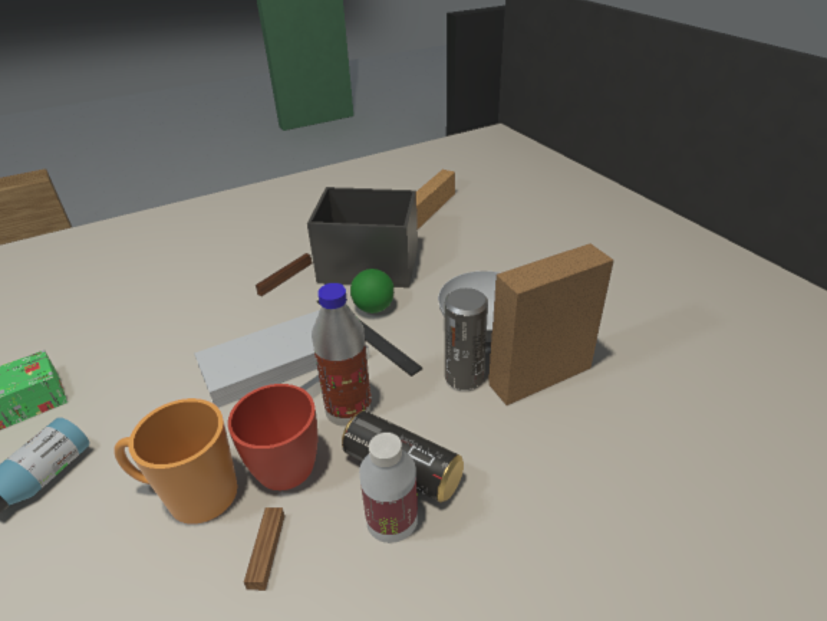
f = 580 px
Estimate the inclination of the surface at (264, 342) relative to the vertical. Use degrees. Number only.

90

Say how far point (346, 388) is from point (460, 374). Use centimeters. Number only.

14.9

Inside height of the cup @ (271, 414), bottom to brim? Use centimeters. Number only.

8.6

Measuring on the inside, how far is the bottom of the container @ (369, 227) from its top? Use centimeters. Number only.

10.8

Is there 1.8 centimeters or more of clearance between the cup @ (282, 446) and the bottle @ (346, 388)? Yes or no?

yes

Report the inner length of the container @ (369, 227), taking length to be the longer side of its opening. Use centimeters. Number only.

14.3

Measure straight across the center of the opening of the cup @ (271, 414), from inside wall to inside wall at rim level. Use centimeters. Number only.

8.2

